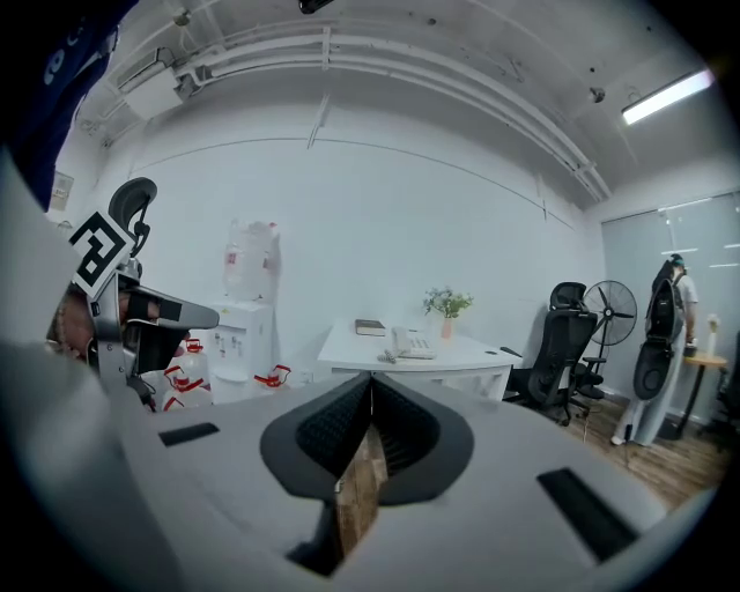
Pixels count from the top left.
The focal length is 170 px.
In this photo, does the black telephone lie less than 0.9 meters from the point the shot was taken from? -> Black telephone not visible.
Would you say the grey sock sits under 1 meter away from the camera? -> Can't see any grey sock.
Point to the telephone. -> 409,343
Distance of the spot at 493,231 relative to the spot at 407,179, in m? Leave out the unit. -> 0.836
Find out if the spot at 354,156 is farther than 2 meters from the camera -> No.
